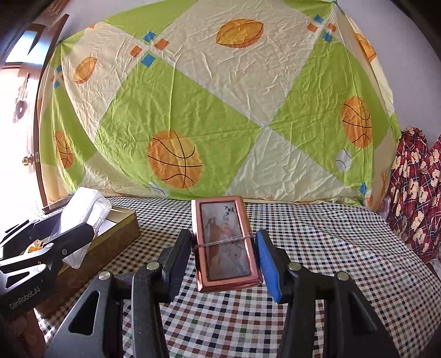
Estimate the camera's range to the tablecloth at x=330, y=247. Answer in inches. Just the number.
10.2

Given the sheet at x=214, y=104 and the tin at x=110, y=239, return the one closer to the camera.
tin

From this vantage point, how far off is the point at x=277, y=232 in inches? Just the number.
13.0

which one closer to camera, the point at x=82, y=223 or the point at x=286, y=198?
point at x=82, y=223

Range to the point at x=126, y=269 in inches? Just the number.
8.4

Depth of the point at x=89, y=278 from the viewer in inches? Just the number.
6.8

Is the separation between the point at x=203, y=226 and the camera under 3 in? Return a boolean.
False

